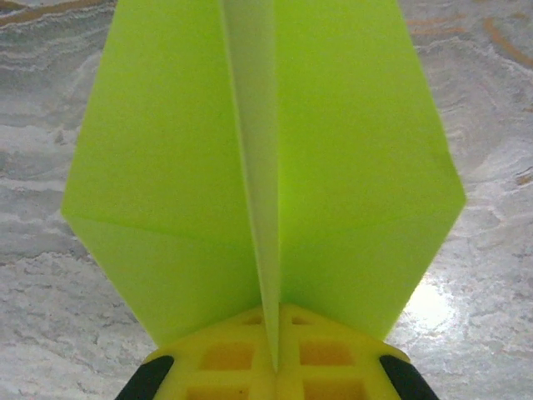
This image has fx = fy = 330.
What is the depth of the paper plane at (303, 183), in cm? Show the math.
Physical size ≈ 9.9 cm
Endpoints: (67, 183), (460, 183)
Size in the image = 460 - 67 = 393 px
Depth = focal length * physical size / size in the image = 330 * 9.9 / 393 = 8.3 cm
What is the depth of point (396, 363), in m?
0.06
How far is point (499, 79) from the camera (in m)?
0.10
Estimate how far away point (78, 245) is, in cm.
9.8
